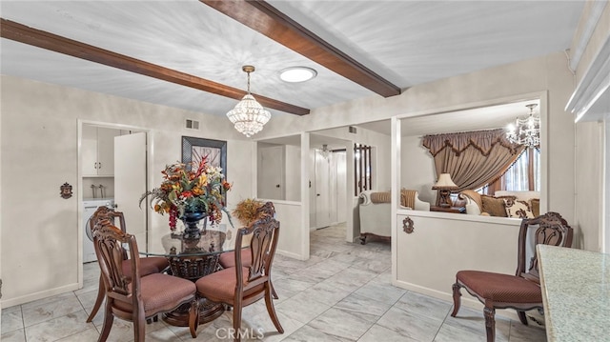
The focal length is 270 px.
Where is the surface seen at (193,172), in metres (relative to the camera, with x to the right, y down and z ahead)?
(-1.06, 0.02, 2.56)

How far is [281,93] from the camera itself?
3.41 m

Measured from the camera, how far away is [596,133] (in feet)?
5.43

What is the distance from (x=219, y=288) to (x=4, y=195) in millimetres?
2554

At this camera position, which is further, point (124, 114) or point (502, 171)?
point (502, 171)

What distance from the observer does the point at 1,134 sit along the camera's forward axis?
8.89 ft

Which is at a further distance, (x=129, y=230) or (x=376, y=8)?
(x=129, y=230)

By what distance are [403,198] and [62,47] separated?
5354 millimetres

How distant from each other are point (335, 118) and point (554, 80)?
2326 mm

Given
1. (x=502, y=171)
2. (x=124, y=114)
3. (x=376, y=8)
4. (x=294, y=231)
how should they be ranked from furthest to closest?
1. (x=502, y=171)
2. (x=294, y=231)
3. (x=124, y=114)
4. (x=376, y=8)

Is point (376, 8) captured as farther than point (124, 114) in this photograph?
No

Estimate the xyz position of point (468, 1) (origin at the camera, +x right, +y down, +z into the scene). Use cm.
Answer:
(98, -102, 162)

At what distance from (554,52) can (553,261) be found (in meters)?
2.10

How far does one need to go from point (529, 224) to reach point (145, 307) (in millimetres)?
3039

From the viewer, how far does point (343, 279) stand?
346 cm

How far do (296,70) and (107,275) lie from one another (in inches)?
90.6

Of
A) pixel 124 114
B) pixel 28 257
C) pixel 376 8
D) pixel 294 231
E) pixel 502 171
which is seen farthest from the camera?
pixel 502 171

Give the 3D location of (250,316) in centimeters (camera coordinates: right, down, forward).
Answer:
(-52, 137, 254)

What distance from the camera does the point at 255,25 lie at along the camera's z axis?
1.69 metres

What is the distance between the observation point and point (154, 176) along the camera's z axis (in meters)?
3.85

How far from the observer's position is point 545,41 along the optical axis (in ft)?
6.89

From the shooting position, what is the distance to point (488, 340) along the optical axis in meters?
1.93

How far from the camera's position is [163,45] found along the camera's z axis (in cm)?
212
